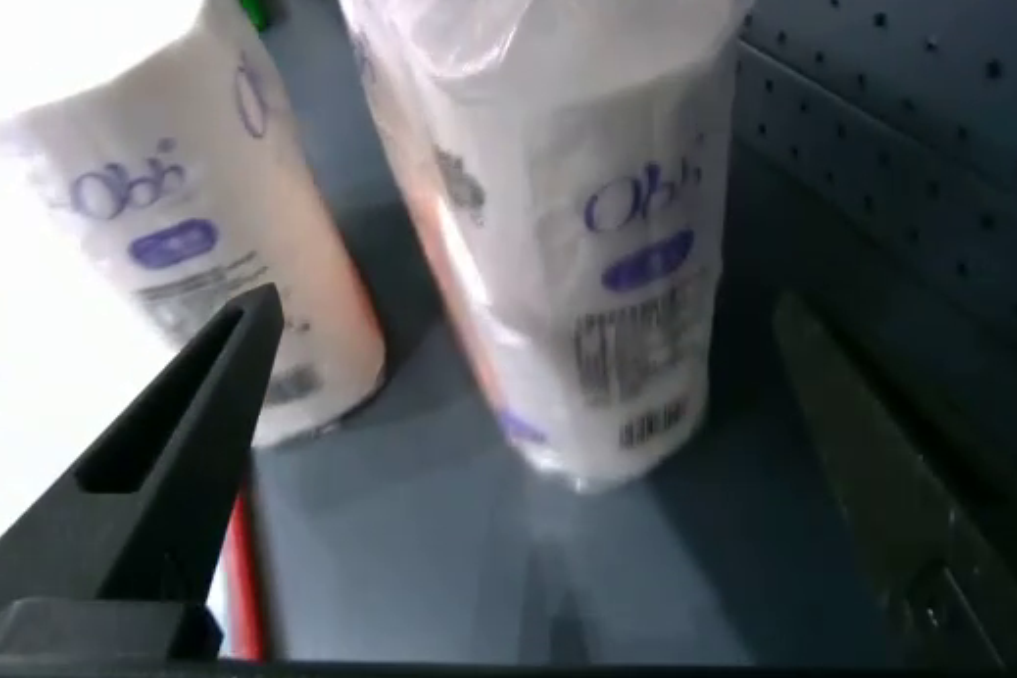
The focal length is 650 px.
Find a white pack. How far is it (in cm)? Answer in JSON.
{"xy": [145, 134], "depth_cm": 17.1}
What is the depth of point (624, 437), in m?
0.21
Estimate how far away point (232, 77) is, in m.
0.19
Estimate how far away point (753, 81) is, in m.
0.33
